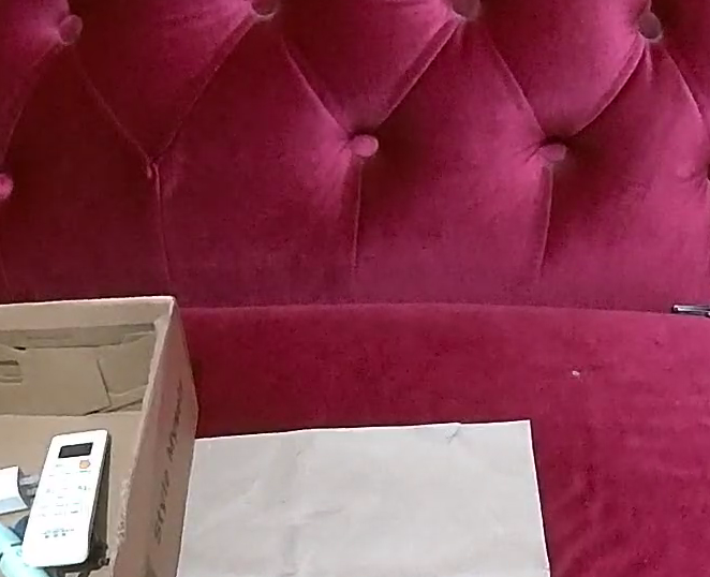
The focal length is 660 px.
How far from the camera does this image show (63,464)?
1.458 feet

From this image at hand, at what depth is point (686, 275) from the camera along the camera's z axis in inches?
24.98

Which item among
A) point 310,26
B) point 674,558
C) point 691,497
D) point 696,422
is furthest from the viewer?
point 310,26

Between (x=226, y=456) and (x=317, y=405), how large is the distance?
87mm

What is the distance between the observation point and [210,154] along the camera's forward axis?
58.1 centimetres

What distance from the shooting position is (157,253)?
2.052ft

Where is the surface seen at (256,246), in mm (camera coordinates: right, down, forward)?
(-92, -41, 622)

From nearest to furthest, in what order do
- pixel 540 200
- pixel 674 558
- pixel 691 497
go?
pixel 674 558, pixel 691 497, pixel 540 200

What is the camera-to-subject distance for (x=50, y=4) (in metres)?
0.54

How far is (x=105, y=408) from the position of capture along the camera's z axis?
513mm

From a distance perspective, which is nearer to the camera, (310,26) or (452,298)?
(310,26)

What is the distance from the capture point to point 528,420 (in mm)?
493

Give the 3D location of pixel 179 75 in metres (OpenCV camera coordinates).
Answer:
(-0.153, -0.195, 0.559)

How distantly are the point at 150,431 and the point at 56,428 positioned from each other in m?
0.19

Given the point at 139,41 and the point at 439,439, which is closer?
the point at 439,439

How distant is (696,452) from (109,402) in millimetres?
490

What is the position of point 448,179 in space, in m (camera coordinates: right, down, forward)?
(0.086, -0.101, 0.600)

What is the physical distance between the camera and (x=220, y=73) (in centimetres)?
56.1

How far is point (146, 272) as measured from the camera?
0.64 meters

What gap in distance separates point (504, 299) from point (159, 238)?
0.34 m

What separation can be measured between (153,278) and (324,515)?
31.6 cm

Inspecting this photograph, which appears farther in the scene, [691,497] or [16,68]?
[16,68]

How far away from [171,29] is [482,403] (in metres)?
0.42
